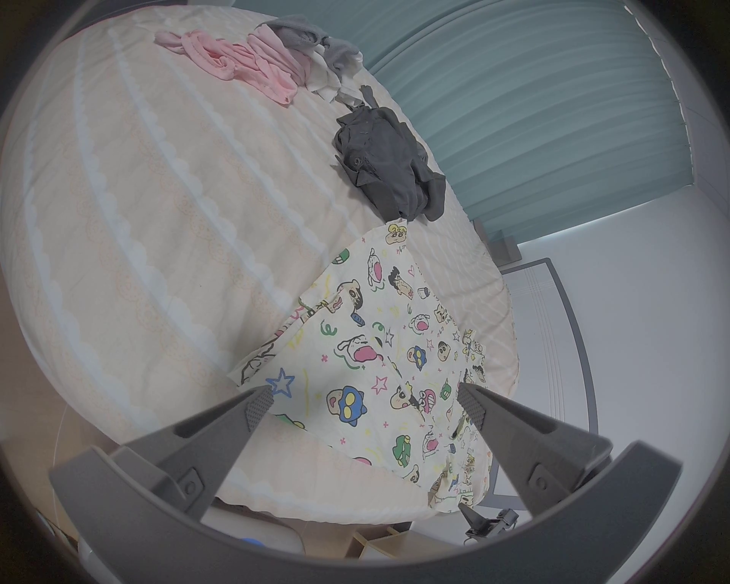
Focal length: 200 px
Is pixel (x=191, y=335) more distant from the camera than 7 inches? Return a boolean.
False

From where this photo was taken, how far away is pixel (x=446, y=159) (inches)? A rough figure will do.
About 47 inches

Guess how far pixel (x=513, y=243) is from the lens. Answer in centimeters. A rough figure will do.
About 136 centimeters

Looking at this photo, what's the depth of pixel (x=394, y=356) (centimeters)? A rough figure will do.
About 28 centimeters

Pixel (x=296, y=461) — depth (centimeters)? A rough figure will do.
About 14 centimeters

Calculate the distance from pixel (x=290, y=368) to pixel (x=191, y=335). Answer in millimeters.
About 82 millimeters

